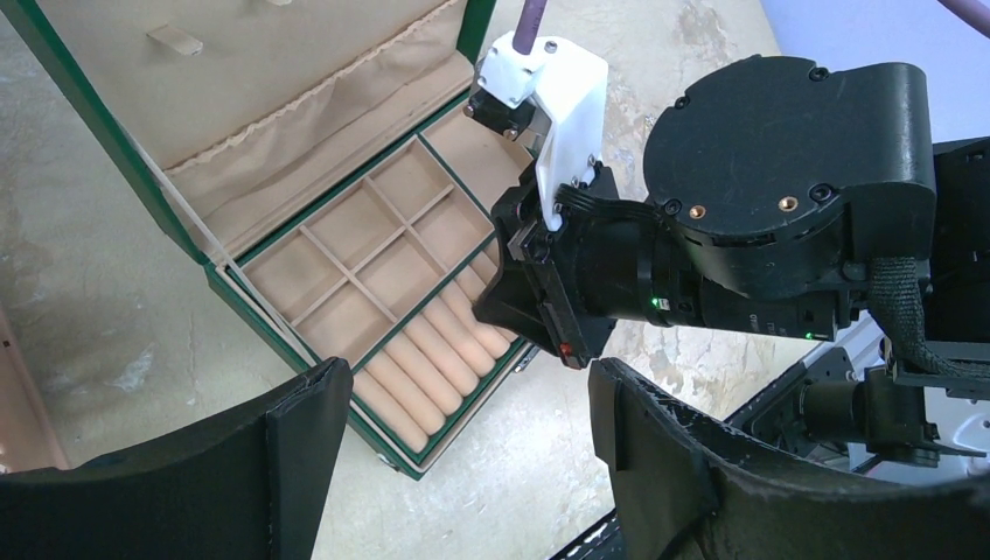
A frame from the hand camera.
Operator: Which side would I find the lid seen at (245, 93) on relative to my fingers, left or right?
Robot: It's left for the lid seen at (245, 93).
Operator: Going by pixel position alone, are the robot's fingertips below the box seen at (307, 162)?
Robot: Yes.
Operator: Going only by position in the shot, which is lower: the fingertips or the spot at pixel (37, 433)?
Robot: The spot at pixel (37, 433) is lower in the shot.
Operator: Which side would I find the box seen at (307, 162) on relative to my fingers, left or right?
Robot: It's left for the box seen at (307, 162).
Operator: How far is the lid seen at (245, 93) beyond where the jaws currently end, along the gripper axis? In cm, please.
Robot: It's 13.2 cm.
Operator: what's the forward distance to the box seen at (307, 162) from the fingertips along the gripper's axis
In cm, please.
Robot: 17.0 cm forward.
